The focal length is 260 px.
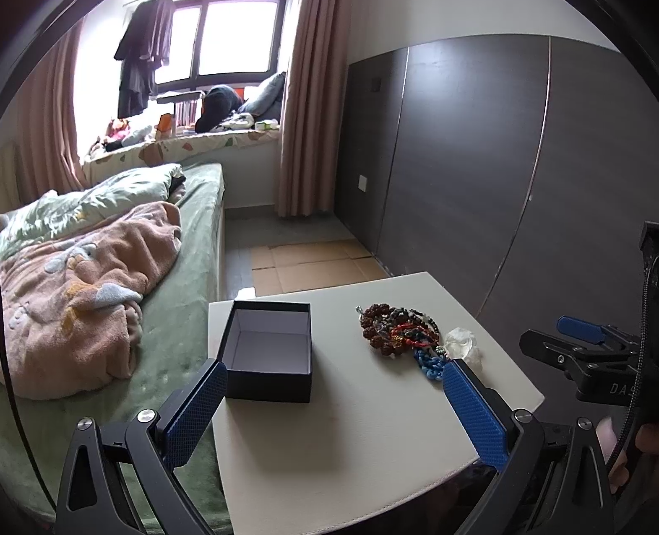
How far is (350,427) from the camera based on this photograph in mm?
247

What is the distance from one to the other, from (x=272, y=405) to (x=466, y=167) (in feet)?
2.944

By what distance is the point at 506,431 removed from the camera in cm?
5.3

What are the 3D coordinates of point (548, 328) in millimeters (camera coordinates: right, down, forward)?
(613, 158, 512)

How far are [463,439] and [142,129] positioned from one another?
263.2 cm

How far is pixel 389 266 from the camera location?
132.7 cm

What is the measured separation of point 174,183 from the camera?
0.828 metres

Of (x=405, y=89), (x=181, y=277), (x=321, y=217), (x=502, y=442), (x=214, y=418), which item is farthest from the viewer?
(x=321, y=217)

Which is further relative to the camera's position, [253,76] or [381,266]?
[253,76]

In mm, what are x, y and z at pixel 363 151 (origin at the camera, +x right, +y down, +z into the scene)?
(198, -700, 1436)

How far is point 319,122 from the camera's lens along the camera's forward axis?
59.27 inches

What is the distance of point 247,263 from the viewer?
1323mm

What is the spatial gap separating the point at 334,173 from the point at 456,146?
1086mm

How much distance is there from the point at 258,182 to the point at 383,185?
0.901 m

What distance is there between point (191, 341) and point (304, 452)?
22.5cm

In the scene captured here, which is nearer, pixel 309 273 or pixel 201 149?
pixel 309 273

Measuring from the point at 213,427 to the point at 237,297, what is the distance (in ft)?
3.006

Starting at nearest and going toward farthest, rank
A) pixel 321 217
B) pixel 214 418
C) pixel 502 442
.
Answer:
pixel 502 442 < pixel 214 418 < pixel 321 217

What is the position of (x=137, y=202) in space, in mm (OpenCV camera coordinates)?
(-604, -218, 633)

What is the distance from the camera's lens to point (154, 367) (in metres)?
0.273

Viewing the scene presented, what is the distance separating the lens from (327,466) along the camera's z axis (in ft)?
0.668

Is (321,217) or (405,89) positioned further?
(321,217)

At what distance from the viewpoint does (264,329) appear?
1.162 ft
